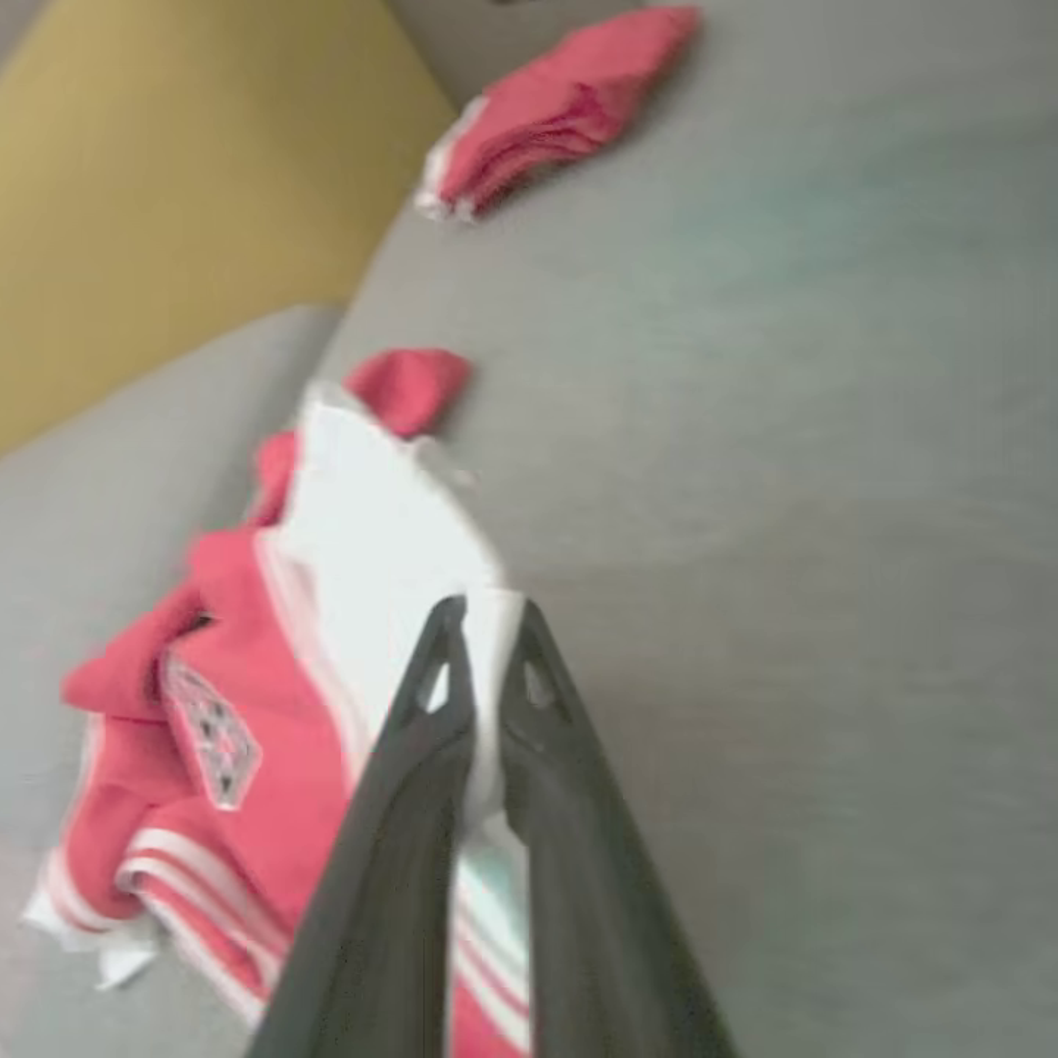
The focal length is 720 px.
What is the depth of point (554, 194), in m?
0.436
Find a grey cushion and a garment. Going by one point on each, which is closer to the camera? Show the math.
Grey cushion: at (41, 560), depth ≈ 69.2 cm
Garment: at (229, 695), depth ≈ 23.8 cm
Comparison: 23.8 < 69.2
Answer: garment
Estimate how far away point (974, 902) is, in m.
0.153
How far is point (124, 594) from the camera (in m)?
0.583
